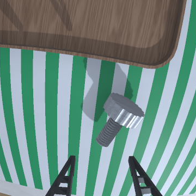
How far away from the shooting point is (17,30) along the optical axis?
0.593ft

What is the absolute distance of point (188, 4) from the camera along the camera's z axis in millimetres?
167

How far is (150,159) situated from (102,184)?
103 millimetres

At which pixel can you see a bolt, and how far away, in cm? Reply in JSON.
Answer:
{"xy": [120, 114], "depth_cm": 17.6}

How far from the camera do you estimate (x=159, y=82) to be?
20.9 cm

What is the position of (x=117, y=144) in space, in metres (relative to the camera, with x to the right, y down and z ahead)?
(0.029, 0.070, 0.247)

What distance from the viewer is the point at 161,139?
0.24m

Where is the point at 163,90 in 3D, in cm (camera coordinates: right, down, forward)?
(8.8, -1.1, 21.3)

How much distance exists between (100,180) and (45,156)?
4.25 inches

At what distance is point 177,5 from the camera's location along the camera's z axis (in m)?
0.17

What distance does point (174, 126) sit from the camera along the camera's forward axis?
0.770 ft

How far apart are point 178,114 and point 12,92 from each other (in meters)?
0.24

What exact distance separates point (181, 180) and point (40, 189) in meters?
0.29

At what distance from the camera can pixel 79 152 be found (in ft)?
0.83

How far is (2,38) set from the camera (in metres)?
0.18
